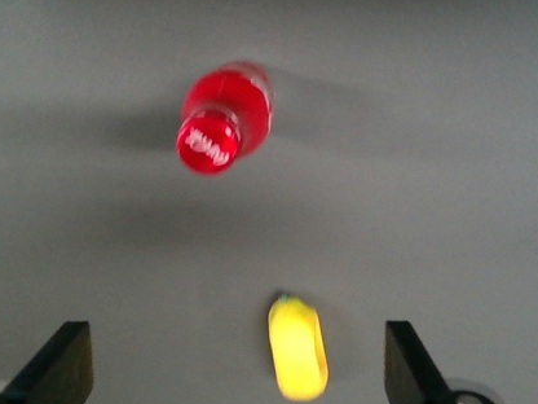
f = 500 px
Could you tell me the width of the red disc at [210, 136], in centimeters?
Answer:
2.6 centimeters.
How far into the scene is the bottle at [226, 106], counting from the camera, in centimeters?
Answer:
22.5 centimeters.
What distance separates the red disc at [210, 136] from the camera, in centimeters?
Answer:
20.9 centimeters.
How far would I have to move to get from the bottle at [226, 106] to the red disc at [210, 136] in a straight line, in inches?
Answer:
0.9 inches.
